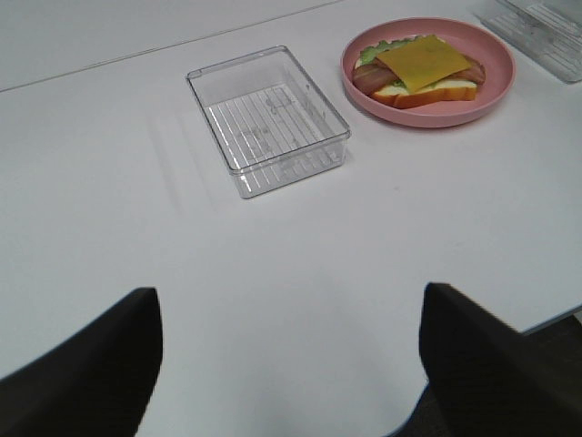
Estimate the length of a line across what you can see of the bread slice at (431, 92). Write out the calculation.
Real size ≈ 12.0 cm
Opposite edges: (374, 99), (476, 88)
Size in the image = √((476 - 374)² + (99 - 88)²) = 103 px
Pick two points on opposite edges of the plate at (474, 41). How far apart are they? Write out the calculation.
Real size ≈ 20.3 cm
Opposite edges: (342, 72), (515, 72)
Size in the image = 515 - 342 = 173 px
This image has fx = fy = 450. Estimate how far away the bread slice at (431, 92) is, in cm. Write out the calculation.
Distance from the camera = focal length · real size / size in the image = 450 · 12.0 / 103 = 52.4 cm
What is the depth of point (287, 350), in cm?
36.6
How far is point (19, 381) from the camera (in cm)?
7.5
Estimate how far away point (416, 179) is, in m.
0.478
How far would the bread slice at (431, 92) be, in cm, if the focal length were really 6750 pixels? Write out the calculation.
Distance from the camera = focal length · real size / size in the image = 6750 · 12.0 / 103 = 786.4 cm
